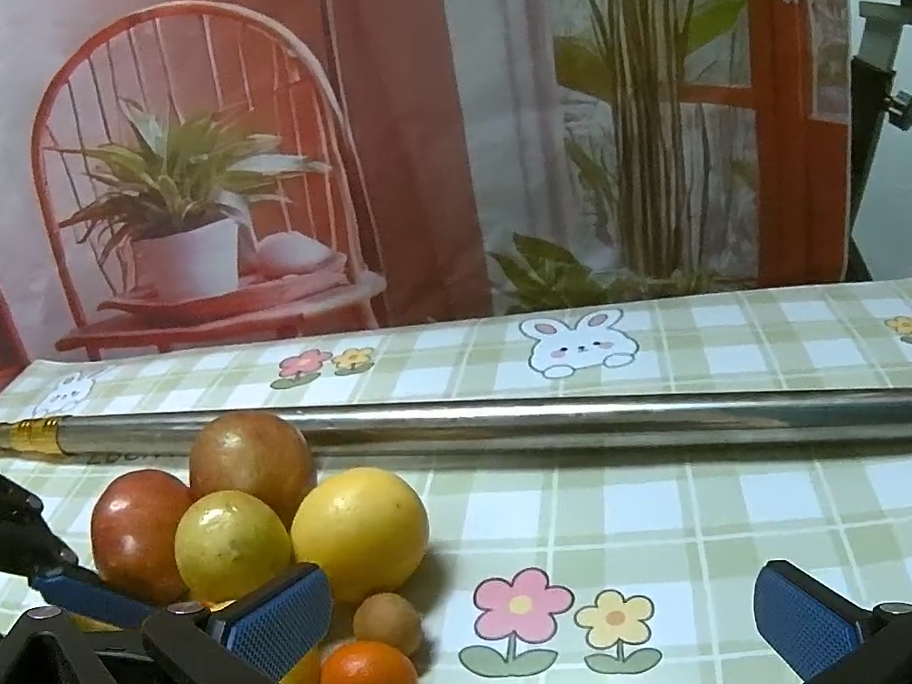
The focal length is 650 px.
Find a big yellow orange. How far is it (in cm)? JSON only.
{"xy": [362, 527], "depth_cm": 24.6}
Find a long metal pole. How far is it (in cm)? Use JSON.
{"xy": [715, 420], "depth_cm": 30.9}
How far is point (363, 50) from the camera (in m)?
0.52
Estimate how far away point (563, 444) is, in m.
0.33
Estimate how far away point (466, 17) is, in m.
0.51
